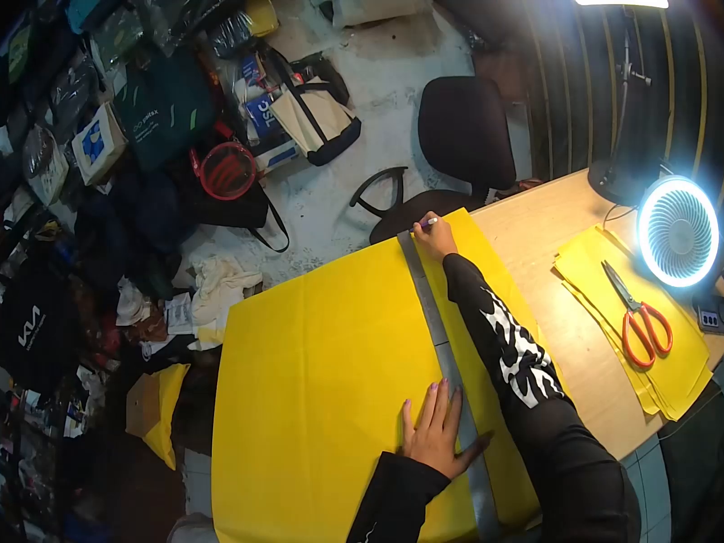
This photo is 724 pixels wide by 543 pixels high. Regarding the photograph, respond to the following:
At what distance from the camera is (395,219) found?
1222 mm

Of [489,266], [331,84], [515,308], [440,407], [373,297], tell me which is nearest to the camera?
[440,407]

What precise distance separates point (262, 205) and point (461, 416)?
109.0cm

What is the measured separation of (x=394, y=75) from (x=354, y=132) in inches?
11.72

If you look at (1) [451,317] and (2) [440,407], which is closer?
(2) [440,407]

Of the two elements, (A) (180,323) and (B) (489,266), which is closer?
(B) (489,266)

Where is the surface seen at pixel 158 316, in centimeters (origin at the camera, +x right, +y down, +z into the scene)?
(-123.0, 26.5, 133.8)

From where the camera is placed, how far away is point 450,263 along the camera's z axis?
470mm

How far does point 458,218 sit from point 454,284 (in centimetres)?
20.6

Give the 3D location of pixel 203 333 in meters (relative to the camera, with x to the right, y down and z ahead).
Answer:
(-0.874, 0.335, 1.326)

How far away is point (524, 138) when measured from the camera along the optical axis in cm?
108.8

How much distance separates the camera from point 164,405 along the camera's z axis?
3.219 feet

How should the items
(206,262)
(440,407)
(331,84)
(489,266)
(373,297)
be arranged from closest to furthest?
(440,407) → (489,266) → (373,297) → (331,84) → (206,262)

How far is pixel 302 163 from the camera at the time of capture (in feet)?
3.651

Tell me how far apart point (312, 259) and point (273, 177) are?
0.546 metres

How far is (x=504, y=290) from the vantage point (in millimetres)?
444

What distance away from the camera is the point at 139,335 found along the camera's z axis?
1256 mm

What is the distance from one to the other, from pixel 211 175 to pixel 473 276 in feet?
3.036

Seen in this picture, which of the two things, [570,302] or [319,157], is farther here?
[319,157]

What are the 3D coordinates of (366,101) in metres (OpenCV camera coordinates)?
(0.020, -0.676, 0.960)

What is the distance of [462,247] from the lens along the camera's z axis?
528mm

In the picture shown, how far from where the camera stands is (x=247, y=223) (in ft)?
3.853

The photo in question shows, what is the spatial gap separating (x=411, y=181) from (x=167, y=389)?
1.575 metres
